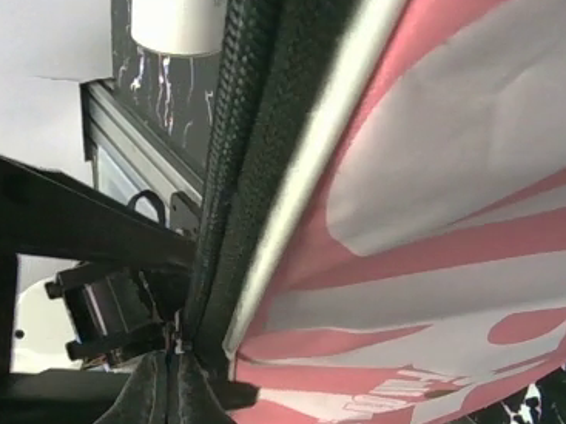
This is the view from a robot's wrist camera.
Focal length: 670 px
Query: the camera and the point at (22, 84) less than 99 cm apart?
A) No B) Yes
Result: B) Yes
Query: Say the depth of the point at (537, 389).
A) 16 cm B) 8 cm C) 32 cm D) 4 cm
Result: C) 32 cm
Query: Find which of the point at (40, 124) and the point at (90, 410) lies farther from the camera.
A) the point at (90, 410) B) the point at (40, 124)
Result: B) the point at (40, 124)
Query: What's the camera depth reading for the point at (3, 99)?
A) 69 cm B) 106 cm
Result: A) 69 cm
